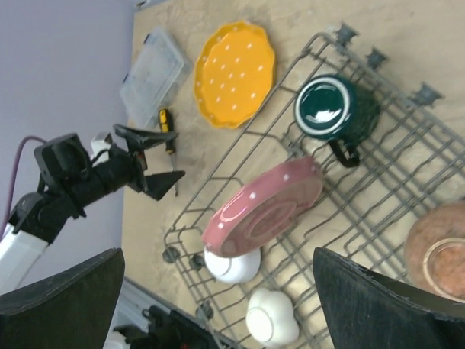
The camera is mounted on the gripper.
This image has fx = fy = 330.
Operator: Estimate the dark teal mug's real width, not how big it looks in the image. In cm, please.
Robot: around 7.2 cm
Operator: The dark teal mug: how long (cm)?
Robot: around 11.0 cm
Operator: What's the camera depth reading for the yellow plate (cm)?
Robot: around 61.9 cm
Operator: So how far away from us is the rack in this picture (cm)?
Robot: around 41.6 cm
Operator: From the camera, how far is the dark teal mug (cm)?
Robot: around 39.4 cm
